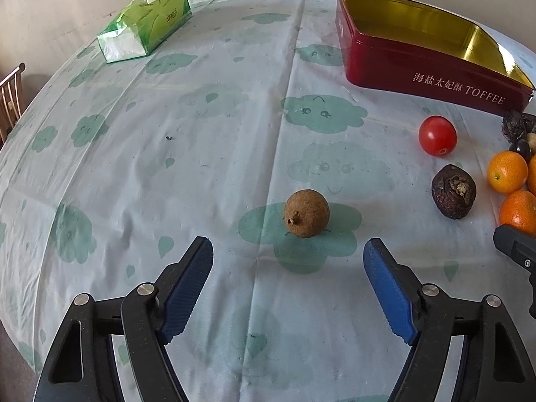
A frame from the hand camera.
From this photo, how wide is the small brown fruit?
2.4 cm

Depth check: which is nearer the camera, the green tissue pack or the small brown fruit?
the small brown fruit

